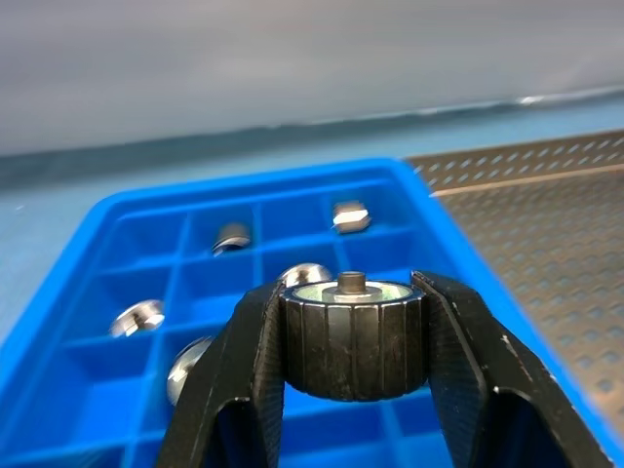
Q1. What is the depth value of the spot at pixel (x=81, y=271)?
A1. I'd estimate 24.0 centimeters.

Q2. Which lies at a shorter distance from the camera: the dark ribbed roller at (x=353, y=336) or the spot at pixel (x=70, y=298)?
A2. The dark ribbed roller at (x=353, y=336).

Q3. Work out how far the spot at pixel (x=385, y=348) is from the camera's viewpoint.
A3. 7.7 centimeters.

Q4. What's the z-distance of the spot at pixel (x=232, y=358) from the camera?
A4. I'd estimate 6.6 centimeters.

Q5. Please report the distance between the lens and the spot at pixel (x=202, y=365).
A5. 6.6 centimeters, roughly.

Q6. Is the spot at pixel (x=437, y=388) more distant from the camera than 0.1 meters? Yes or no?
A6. no

